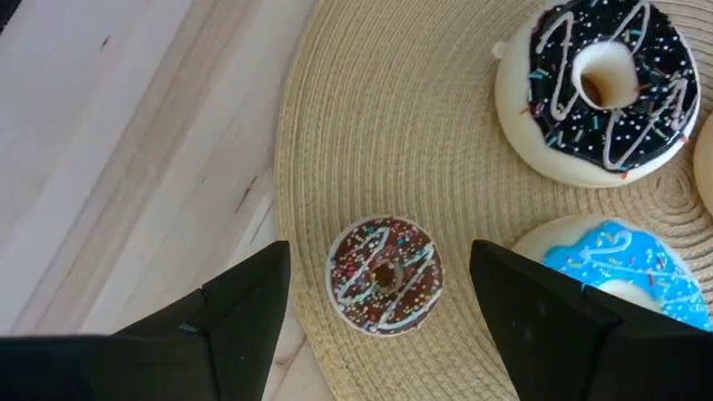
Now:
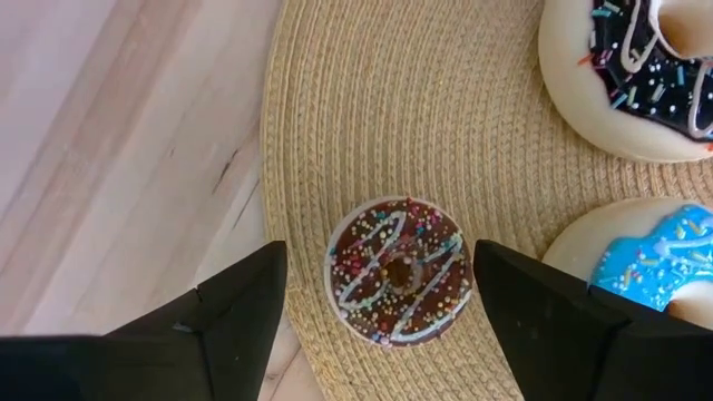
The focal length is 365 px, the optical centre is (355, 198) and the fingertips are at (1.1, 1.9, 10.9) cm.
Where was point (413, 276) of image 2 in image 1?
[396, 278]
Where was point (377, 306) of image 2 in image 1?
[367, 301]
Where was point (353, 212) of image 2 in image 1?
[348, 227]
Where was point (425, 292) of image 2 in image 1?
[404, 290]
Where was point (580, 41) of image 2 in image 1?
[521, 96]
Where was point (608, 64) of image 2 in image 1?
[542, 113]
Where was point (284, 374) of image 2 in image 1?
[293, 359]
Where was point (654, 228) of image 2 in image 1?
[580, 239]
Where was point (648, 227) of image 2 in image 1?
[577, 238]
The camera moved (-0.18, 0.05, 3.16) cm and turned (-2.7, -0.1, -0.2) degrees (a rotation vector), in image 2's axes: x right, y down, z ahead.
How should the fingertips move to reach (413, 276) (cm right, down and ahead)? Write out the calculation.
Same point in image 1: (396, 278)
Lens distortion: small
With the camera's turn undone = (396, 278) rotated by (2.7, 0.1, 0.2) degrees = (396, 260)
Disparity in x = 396 - 413 = -17 px
Pixels from centre = 396 - 355 = 41 px
Depth = (focal length · move right - pixels from centre · move ahead) / disparity = (365 · (-0.18) - 41 · 3.16) / (-17) = (-65.7 - 129.56) / (-17) = -195.26 / (-17) = 11.5 cm
Right of the camera = (x - centre x) · depth / focal length = (413 - 355) · 11.5 / 365 = 1.8 cm
Down from the camera = (y - centre y) · depth / focal length = (276 - 198) · 11.5 / 365 = 2.5 cm
From the fingertips = (right, down, depth) - fingertips = (1.8, 2.5, 11.5) - (1.1, 1.9, 10.9) = (0.7, 0.6, 0.6) cm
Between the fingers? yes
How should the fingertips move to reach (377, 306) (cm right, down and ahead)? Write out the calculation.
Same point in image 1: (367, 301)
Lens distortion: small
With the camera's turn undone = (367, 301) rotated by (2.7, 0.1, 0.2) degrees = (367, 283)
Disparity in y = 283 - 306 = -23 px
Pixels from centre = 283 - 198 = 85 px
Depth = (focal length · move down - pixels from centre · move ahead) / disparity = (365 · 0.05 - 85 · 3.16) / (-23) = (18.25 - 268.6) / (-23) = -250.35 / (-23) = 10.9 cm
Right of the camera = (x - centre x) · depth / focal length = (377 - 355) · 10.9 / 365 = 0.7 cm
Down from the camera = (y - centre y) · depth / focal length = (306 - 198) · 10.9 / 365 = 3.2 cm
From the fingertips = (right, down, depth) - fingertips = (0.7, 3.2, 10.9) - (1.1, 1.9, 10.9) = (-0.4, 1.3, 0.0) cm
Between the fingers? maybe
